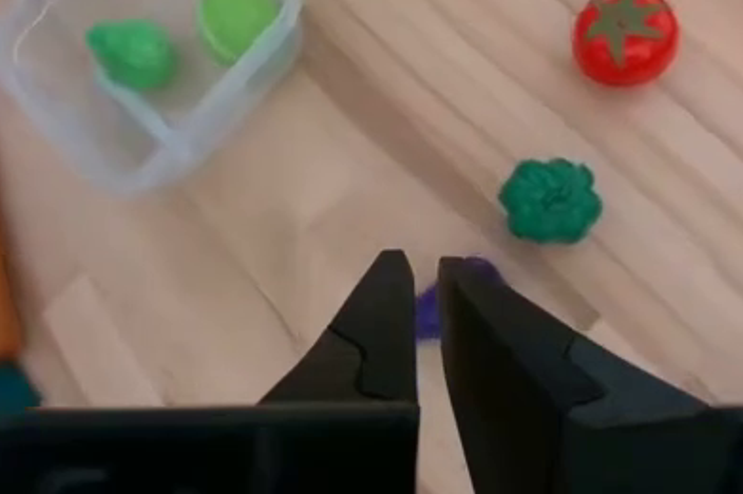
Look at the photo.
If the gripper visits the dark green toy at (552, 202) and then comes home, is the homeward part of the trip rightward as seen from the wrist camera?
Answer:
no
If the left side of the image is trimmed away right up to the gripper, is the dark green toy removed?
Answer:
no
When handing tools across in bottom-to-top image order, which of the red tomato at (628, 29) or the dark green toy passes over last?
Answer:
the red tomato
